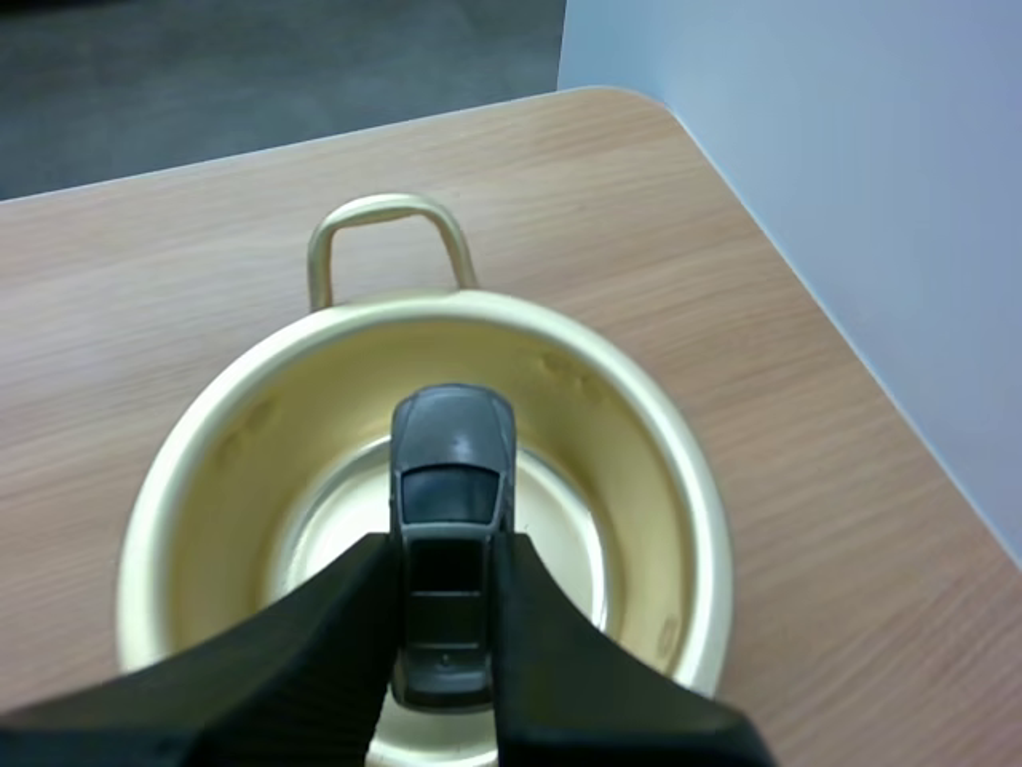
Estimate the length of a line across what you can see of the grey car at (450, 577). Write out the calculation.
True size ≈ 6.3 cm
Endpoints: (446, 710), (456, 384)
Size in pixels = √((456 - 446)² + (710 - 384)²) = 326 px
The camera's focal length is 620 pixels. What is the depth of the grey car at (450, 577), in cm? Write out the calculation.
Distance = focal length × true size / size in pixels = 620 × 6.3 / 326 = 12.0 cm
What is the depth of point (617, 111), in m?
0.37
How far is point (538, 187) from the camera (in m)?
0.34
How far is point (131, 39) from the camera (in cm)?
147.7
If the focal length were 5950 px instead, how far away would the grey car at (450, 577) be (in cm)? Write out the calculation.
Distance = focal length × true size / size in pixels = 5950 × 6.3 / 326 = 115.0 cm
